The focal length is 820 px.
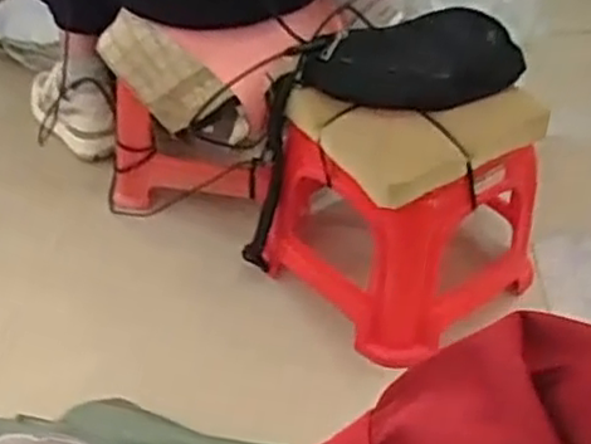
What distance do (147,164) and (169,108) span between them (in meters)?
0.12

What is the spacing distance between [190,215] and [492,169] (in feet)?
1.62

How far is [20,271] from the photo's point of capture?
4.090 ft

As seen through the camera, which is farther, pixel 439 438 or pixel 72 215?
pixel 72 215

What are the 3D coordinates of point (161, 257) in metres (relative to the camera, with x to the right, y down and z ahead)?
(-0.207, 0.056, 1.272)

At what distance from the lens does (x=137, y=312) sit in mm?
1278

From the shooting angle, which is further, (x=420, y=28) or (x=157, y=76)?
(x=157, y=76)

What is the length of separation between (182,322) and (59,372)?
0.671 ft

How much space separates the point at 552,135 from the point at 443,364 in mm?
1033

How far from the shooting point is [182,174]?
126.5 centimetres

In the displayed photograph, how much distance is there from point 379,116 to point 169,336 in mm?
535

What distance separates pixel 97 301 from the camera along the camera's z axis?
50.09 inches

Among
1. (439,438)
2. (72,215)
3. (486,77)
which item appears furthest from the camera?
(72,215)

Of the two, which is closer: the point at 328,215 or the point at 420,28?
the point at 420,28

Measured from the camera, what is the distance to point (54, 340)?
1259mm

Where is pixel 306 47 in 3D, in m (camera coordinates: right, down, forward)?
(0.013, -0.205, 0.995)

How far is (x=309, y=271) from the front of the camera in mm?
1117

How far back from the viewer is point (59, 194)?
4.374ft

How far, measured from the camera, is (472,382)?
1.139 feet

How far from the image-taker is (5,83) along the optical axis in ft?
5.22

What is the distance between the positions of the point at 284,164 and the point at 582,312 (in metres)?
0.48

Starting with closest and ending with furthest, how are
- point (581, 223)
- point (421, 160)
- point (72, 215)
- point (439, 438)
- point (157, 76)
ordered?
point (439, 438) → point (421, 160) → point (157, 76) → point (72, 215) → point (581, 223)

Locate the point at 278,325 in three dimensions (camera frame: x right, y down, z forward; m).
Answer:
(-0.027, 0.163, 1.283)
